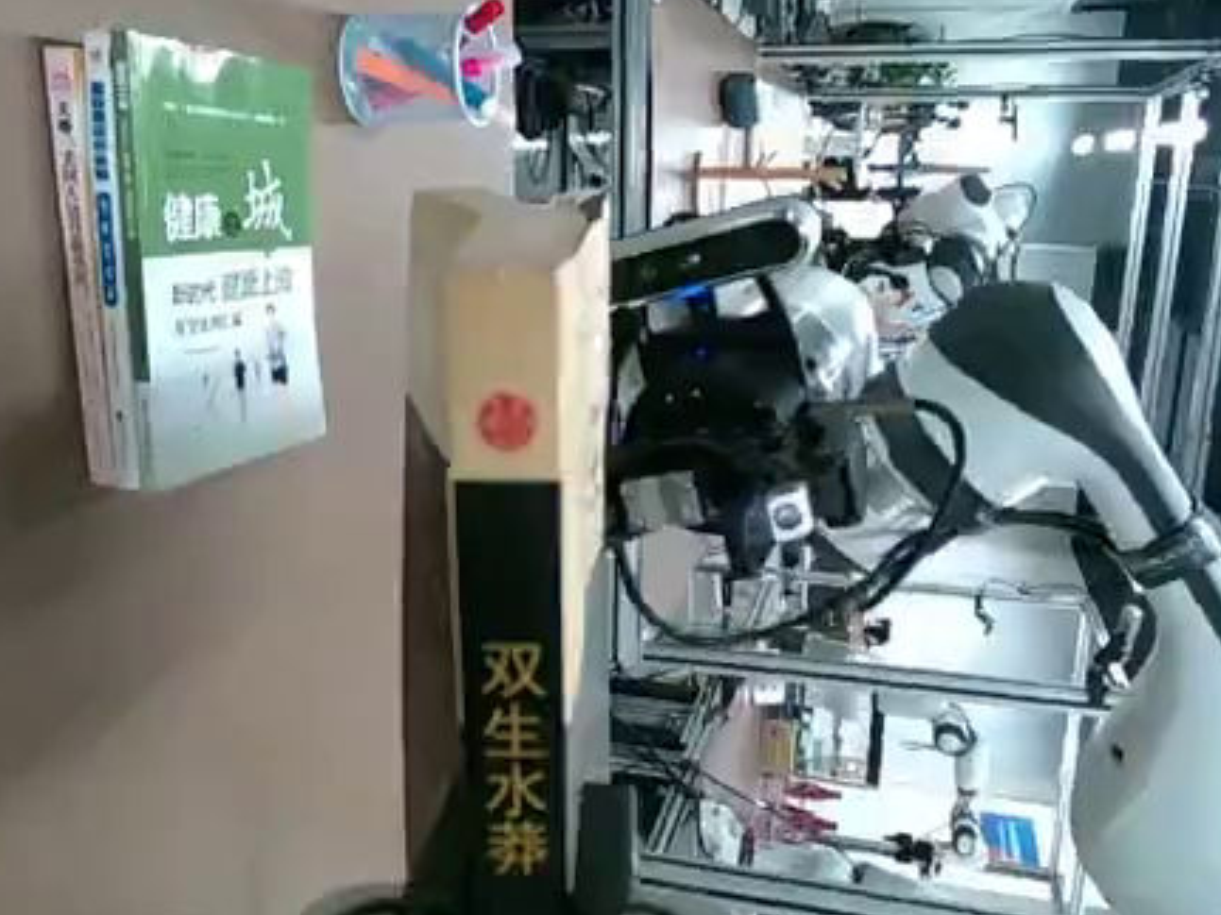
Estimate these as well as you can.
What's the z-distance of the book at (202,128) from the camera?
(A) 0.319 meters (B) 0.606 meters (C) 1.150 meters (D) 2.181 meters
(B) 0.606 meters
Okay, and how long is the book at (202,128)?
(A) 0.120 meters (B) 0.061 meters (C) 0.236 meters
(C) 0.236 meters
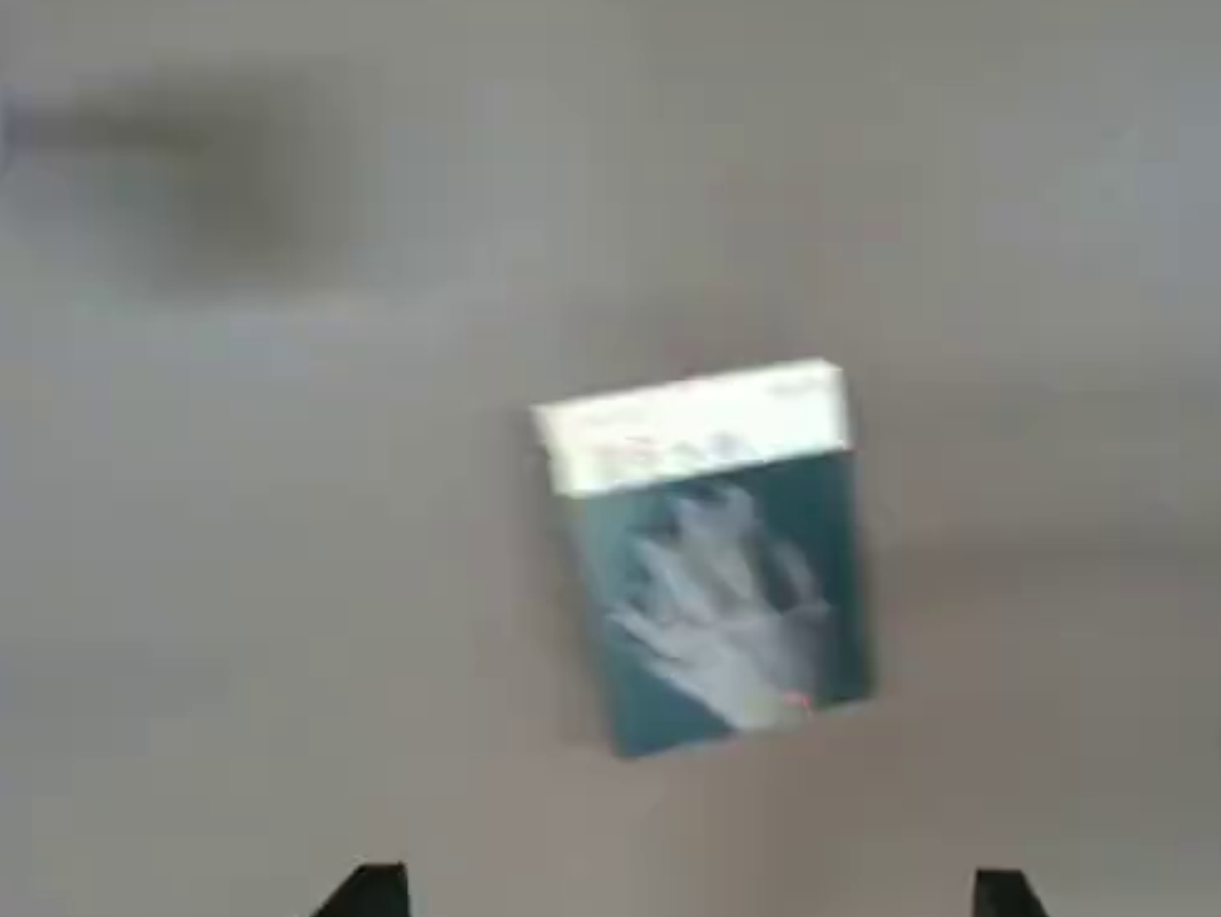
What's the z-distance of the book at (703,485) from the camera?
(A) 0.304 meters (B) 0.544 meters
(B) 0.544 meters
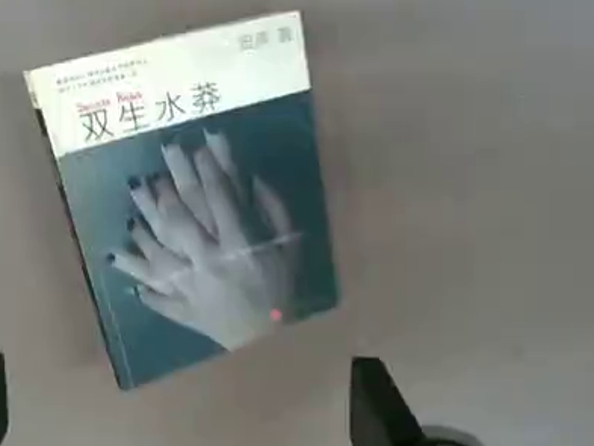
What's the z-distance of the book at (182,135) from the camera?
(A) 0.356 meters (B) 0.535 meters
(A) 0.356 meters
